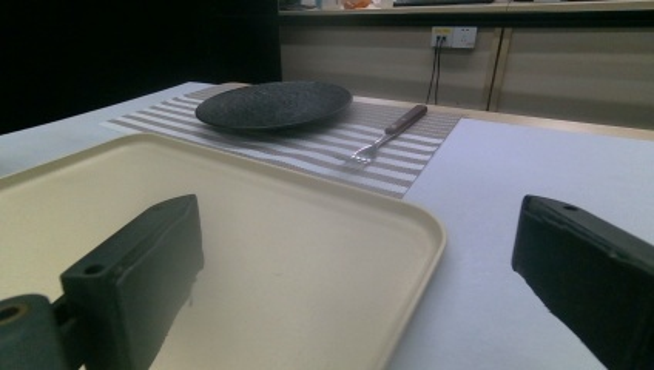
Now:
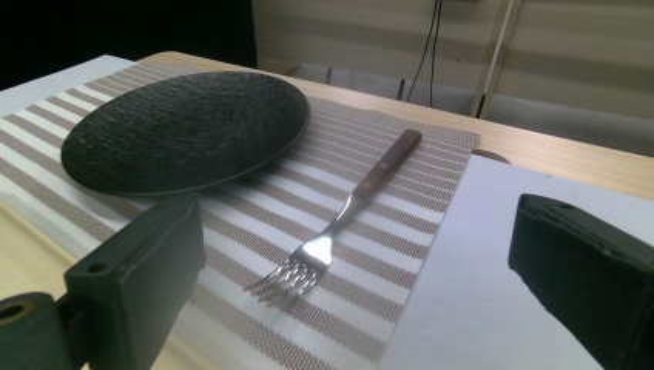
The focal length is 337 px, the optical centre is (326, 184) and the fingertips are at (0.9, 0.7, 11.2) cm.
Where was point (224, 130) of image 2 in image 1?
[295, 104]
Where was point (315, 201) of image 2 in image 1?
[361, 137]
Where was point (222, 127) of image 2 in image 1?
[294, 103]
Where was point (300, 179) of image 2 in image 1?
[349, 129]
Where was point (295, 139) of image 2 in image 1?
[343, 107]
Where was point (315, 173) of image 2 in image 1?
[358, 127]
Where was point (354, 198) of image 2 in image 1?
[386, 134]
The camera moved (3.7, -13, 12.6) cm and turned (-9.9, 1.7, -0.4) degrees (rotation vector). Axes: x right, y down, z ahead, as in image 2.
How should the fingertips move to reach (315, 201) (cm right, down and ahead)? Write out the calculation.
In image 1: (361, 137)
Lens distortion: small
With the camera's turn undone = (361, 137) rotated by (9.9, -1.7, 0.4) degrees = (353, 76)
Parallax in y = 76 − 201 = -125 px
Pixels from centre = 76 − 184 = -108 px
Depth = (focal length × move down − pixels from centre × move ahead) ÷ parallax = (337 × (-13) − (-108) × 12.6) ÷ (-125) = (-4381 − (-1360.8)) ÷ (-125) = -3020.2 ÷ (-125) = 24.2 cm
Right of the camera = (x − centre x) × depth ÷ focal length = (315 − 326) × 24.2 ÷ 337 = -0.8 cm
Down from the camera = (y − centre y) × depth ÷ focal length = (201 − 184) × 24.2 ÷ 337 = 1.2 cm
Offset = (right, down, depth) − fingertips = (-0.8, 1.2, 24.2) − (0.9, 0.7, 11.2) = (-1.7, 0.5, 13.0) cm
Between the fingers? no
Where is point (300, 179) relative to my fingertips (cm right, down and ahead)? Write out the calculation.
In image 1: (349, 129)
Lens distortion: small
With the camera's turn undone = (349, 129) rotated by (9.9, -1.7, 0.4) degrees = (340, 67)
Parallax in y = 67 − 179 = -112 px
Pixels from centre = 67 − 184 = -117 px
Depth = (focal length × move down − pixels from centre × move ahead) ÷ parallax = (337 × (-13) − (-117) × 12.6) ÷ (-112) = (-4381 − (-1474.2)) ÷ (-112) = -2906.8 ÷ (-112) = 26.0 cm
Right of the camera = (x − centre x) × depth ÷ focal length = (300 − 326) × 26.0 ÷ 337 = -2.0 cm
Down from the camera = (y − centre y) × depth ÷ focal length = (179 − 184) × 26.0 ÷ 337 = -0.4 cm
Offset = (right, down, depth) − fingertips = (-2.0, -0.4, 26.0) − (0.9, 0.7, 11.2) = (-2.9, -1.1, 14.8) cm
Between the fingers? no
